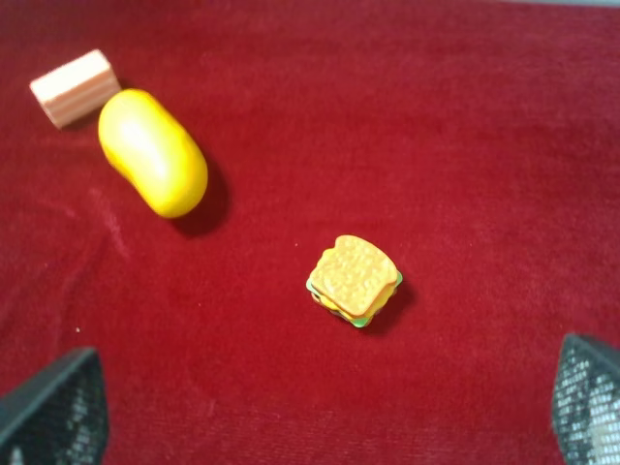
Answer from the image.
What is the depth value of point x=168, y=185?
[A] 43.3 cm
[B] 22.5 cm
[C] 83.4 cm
[A] 43.3 cm
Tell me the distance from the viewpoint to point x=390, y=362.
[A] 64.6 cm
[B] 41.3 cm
[B] 41.3 cm
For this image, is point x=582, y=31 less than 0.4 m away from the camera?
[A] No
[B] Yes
[A] No
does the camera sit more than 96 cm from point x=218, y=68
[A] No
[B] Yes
[A] No
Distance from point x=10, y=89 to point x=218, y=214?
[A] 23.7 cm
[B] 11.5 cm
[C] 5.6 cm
[A] 23.7 cm
